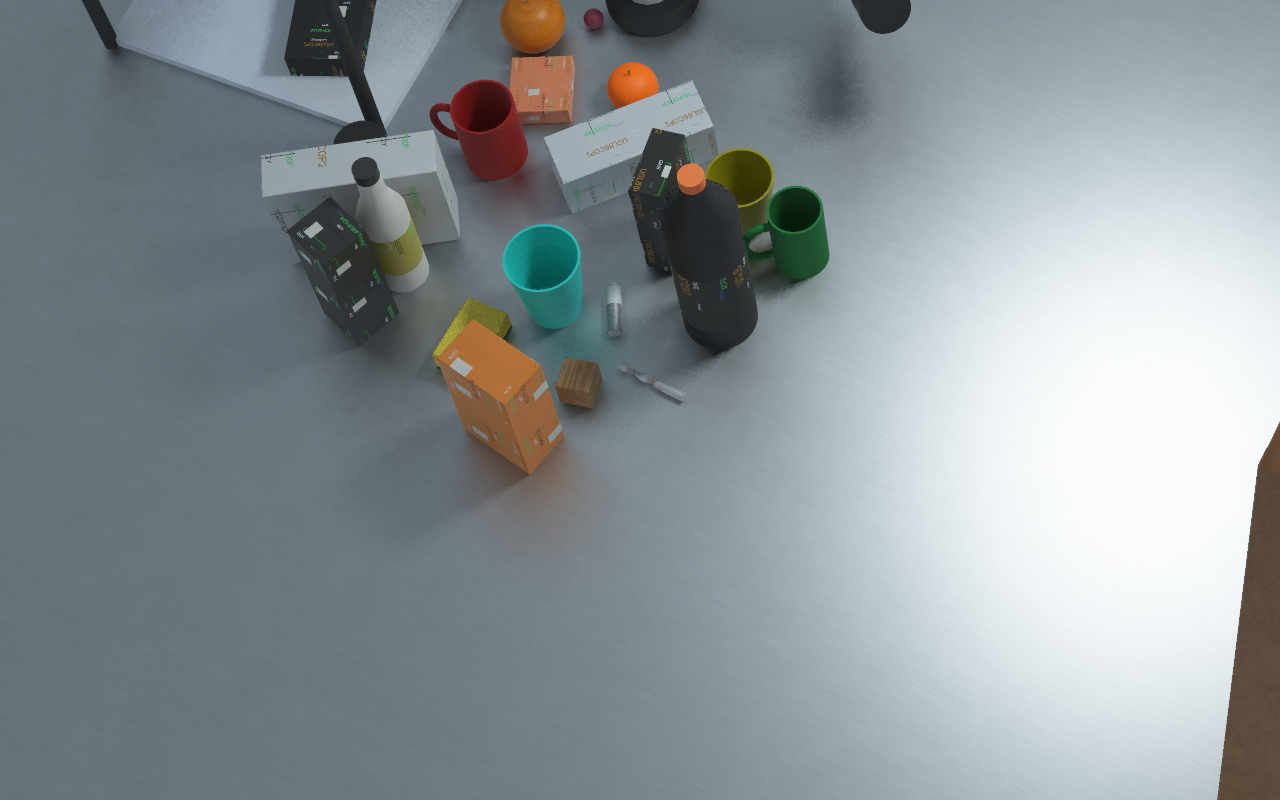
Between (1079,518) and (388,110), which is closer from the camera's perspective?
(1079,518)

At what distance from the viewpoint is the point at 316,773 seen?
10.631ft

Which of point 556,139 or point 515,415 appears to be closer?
point 515,415

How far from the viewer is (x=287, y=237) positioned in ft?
11.505

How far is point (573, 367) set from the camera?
3.394 m

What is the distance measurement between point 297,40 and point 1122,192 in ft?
3.396

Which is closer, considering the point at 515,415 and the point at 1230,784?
the point at 1230,784

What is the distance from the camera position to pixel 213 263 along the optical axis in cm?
357.5

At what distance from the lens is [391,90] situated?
3647mm

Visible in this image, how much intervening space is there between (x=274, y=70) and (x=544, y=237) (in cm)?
49.0

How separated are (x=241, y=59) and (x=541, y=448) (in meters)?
0.706

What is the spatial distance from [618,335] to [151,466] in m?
0.571

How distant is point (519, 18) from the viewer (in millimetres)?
3601

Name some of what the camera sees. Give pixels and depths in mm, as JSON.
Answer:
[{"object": "mug", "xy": [485, 129], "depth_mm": 3610}, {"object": "box", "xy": [501, 396], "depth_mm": 3236}]

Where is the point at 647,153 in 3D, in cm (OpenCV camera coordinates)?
(0.9, -28.3, 336.2)

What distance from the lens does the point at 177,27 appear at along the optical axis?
12.260 ft

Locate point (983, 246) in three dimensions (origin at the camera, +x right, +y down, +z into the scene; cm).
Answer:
(40.4, -18.0, 344.5)

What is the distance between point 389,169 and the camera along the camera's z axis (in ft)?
11.220
